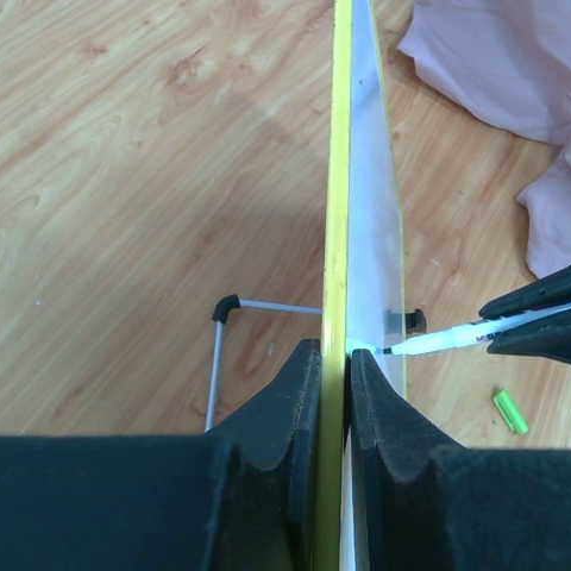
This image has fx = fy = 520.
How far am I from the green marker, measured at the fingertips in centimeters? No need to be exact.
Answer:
34
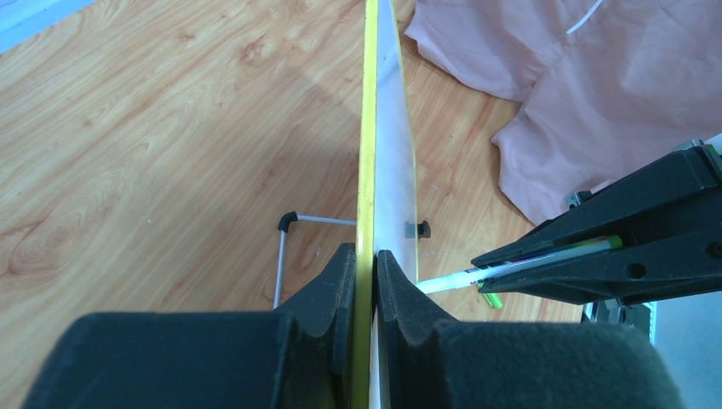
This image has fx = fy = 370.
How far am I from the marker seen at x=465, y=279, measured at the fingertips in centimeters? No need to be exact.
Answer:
10
